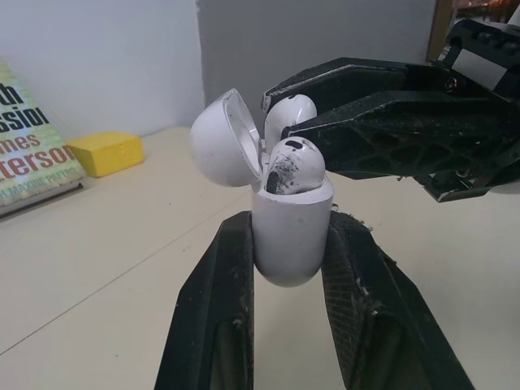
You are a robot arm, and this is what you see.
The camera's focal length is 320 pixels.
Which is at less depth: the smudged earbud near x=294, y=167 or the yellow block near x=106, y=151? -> The smudged earbud.
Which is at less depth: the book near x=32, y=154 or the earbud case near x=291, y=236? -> The earbud case.
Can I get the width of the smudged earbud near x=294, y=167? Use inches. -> 0.5 in.
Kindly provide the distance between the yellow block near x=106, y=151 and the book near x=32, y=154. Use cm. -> 10.4 cm.
